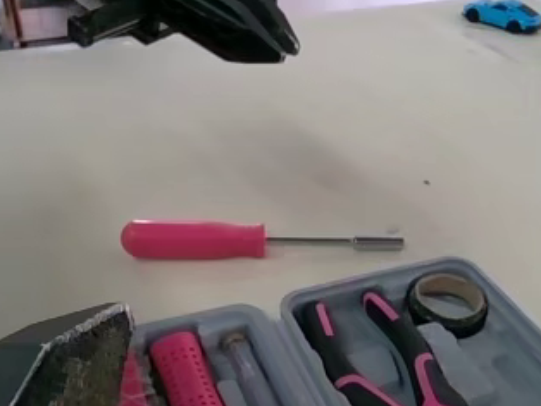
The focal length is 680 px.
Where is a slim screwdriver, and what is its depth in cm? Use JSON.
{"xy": [147, 239], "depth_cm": 40.4}
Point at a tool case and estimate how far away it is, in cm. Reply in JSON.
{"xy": [533, 387], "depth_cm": 33.0}
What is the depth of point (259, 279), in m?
0.41
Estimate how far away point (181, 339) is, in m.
0.33
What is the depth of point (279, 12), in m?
0.34
